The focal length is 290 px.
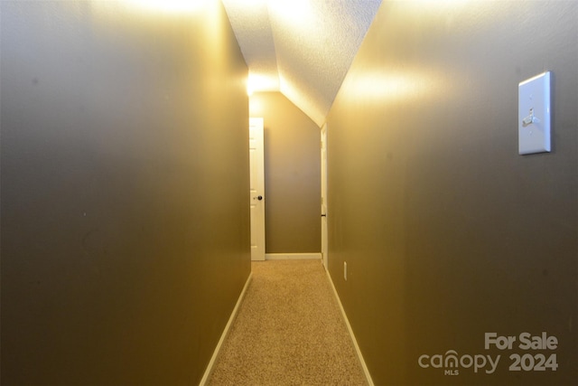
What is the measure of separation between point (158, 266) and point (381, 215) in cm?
97

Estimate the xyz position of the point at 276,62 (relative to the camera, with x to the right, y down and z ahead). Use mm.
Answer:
(-133, -1420, 3203)

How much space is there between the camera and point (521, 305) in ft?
1.82

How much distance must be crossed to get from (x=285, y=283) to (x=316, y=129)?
226 centimetres

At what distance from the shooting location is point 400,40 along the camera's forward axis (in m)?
1.09

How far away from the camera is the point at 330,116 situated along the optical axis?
311cm

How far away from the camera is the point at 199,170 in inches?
61.6

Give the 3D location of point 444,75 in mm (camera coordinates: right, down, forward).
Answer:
(422, -318, 795)

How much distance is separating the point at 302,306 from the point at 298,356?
78 cm

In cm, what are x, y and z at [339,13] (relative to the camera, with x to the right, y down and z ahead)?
(26, -93, 152)

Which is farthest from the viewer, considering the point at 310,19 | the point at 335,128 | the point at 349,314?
the point at 335,128

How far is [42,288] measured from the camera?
0.59 meters

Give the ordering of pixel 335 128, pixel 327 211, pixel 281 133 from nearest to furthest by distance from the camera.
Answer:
pixel 335 128
pixel 327 211
pixel 281 133

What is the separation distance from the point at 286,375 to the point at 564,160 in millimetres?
1800

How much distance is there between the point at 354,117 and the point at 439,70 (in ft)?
3.61

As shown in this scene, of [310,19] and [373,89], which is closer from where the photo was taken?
[373,89]

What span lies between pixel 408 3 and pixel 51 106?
43.3 inches

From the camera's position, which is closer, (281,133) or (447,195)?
(447,195)

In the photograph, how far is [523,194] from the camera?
21.3 inches

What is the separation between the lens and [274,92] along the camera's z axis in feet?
14.3

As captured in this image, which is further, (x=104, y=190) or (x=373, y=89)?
(x=373, y=89)

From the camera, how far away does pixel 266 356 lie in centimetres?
197

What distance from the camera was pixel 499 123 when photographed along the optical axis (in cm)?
59
